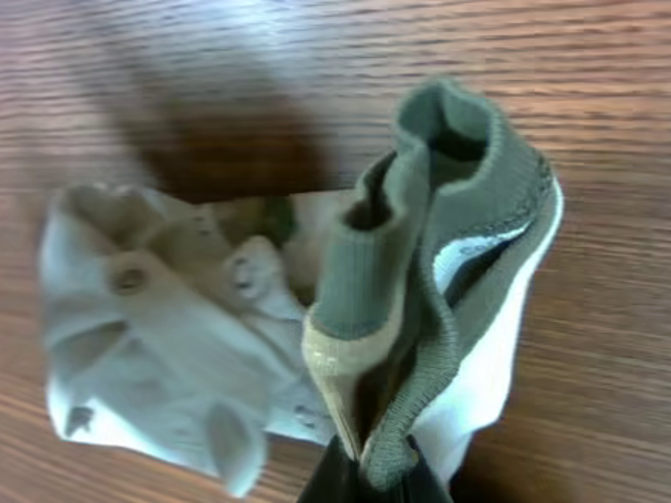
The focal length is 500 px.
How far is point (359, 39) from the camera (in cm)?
13.9
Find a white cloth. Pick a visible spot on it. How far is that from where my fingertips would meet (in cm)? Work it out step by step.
Where the fingertips would meet: pixel (381, 457), depth ≈ 9.5 cm
White cloth: pixel (178, 378), depth ≈ 15.0 cm
Forward = object depth − fingertip depth = 15.0 − 9.5 = 5.5 cm
Right of the fingertips ≈ -6.2 cm
Down from the fingertips ≈ -0.4 cm
Distance = √(forward² + right² + down²) = √(5.5² + (-6.2)² + (-0.4)²) = 8.3 cm
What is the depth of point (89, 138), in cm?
19.1
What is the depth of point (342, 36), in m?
0.14
